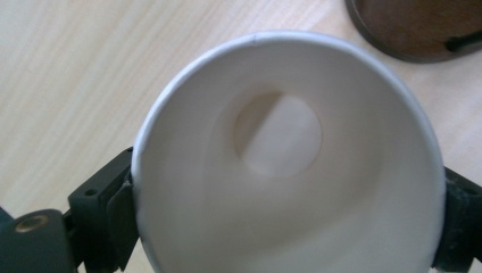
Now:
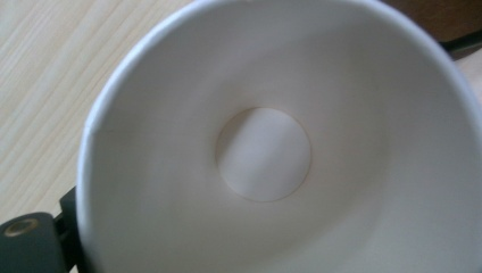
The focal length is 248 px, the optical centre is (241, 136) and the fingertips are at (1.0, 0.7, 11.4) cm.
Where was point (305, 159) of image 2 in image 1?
[316, 143]
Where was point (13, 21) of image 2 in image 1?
[67, 18]
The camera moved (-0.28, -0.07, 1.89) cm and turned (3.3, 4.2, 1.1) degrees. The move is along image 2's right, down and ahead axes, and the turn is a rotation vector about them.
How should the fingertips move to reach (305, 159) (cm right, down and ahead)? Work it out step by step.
In image 1: (316, 143)
Lens distortion: small, but the parallax is too slight for a reliable depth
Estimated depth ≈ 14.2 cm
Right of the camera = (x - centre x) × depth / focal length = (305 - 241) × 14.2 / 248 = 3.7 cm
Down from the camera = (y - centre y) × depth / focal length = (159 - 136) × 14.2 / 248 = 1.3 cm
Offset = (right, down, depth) - fingertips = (3.7, 1.3, 14.2) - (1.0, 0.7, 11.4) = (2.7, 0.6, 2.8) cm
Between the fingers? no
